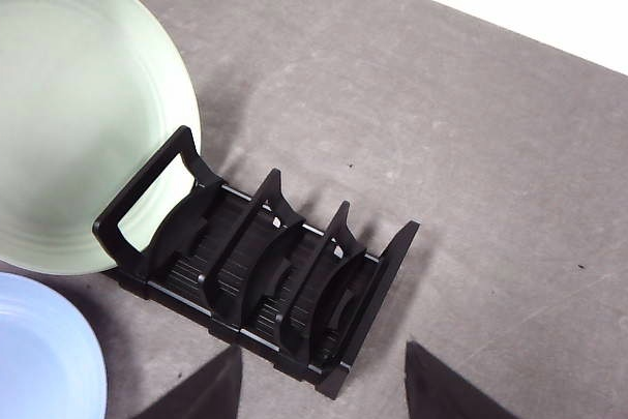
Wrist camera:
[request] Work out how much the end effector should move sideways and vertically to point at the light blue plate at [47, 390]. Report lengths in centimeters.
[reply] 18.3 cm to the left and 12.9 cm down should do it.
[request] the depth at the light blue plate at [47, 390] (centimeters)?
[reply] I'd say 31.0 cm.
